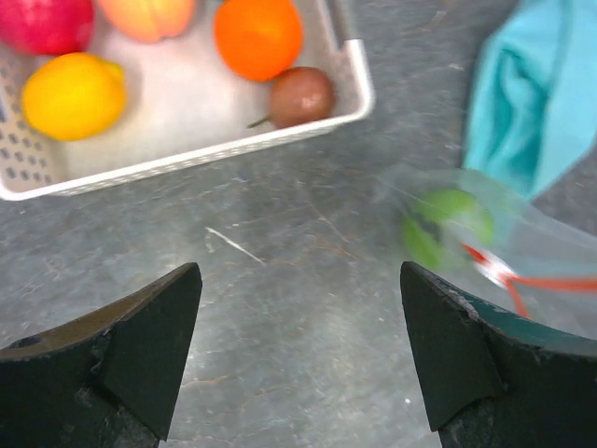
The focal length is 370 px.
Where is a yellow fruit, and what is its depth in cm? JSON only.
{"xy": [76, 95], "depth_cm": 28.4}
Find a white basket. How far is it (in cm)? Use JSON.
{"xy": [189, 105], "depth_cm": 35.3}
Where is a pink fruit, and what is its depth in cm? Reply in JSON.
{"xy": [35, 27], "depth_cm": 27.2}
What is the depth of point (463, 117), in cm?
40.7
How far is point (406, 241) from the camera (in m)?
0.376
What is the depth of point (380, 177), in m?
0.390
